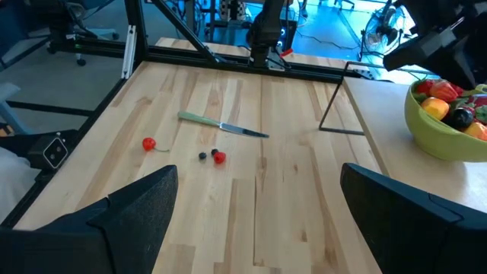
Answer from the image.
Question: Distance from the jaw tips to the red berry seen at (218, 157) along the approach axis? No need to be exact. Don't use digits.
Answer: thirty-five centimetres

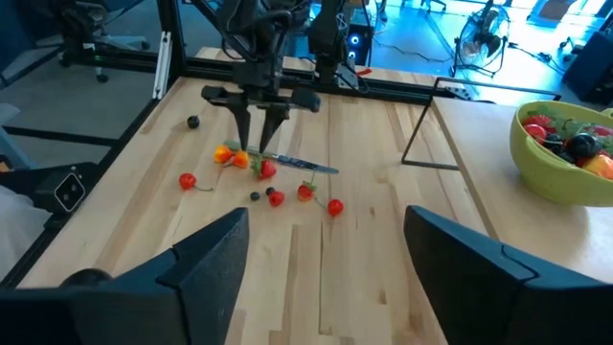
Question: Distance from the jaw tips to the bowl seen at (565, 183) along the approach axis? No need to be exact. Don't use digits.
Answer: eighteen centimetres

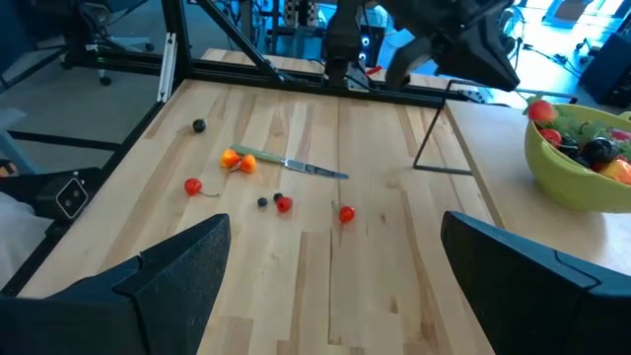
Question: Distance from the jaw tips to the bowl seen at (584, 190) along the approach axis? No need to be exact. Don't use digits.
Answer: eighteen centimetres

